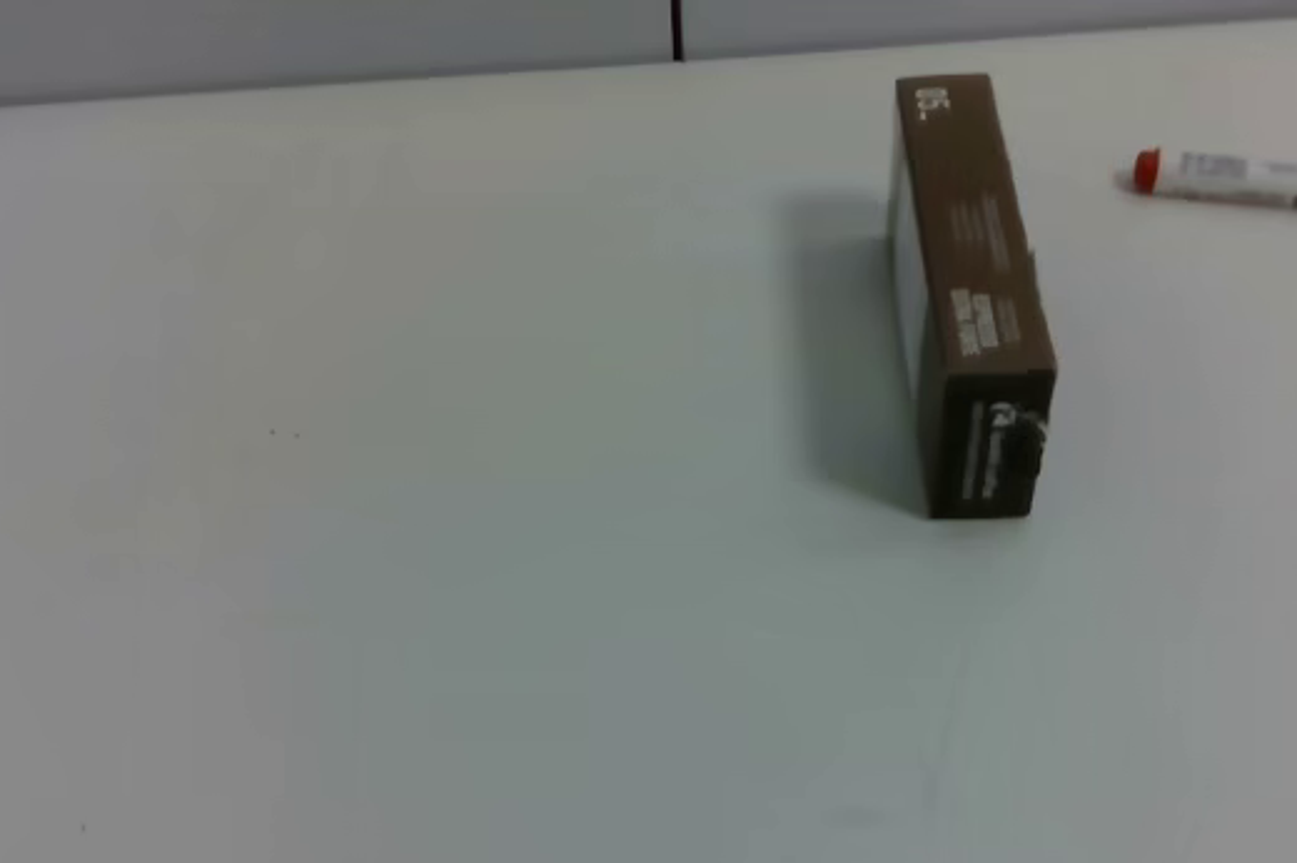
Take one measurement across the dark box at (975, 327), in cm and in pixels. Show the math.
Actual size ≈ 15.4 cm
Edges: (936, 79), (1005, 515)
Size in pixels = √((1005 − 936)² + (515 − 79)²) = 441 px
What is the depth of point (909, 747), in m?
0.43
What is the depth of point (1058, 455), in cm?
50.2
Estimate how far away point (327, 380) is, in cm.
51.5
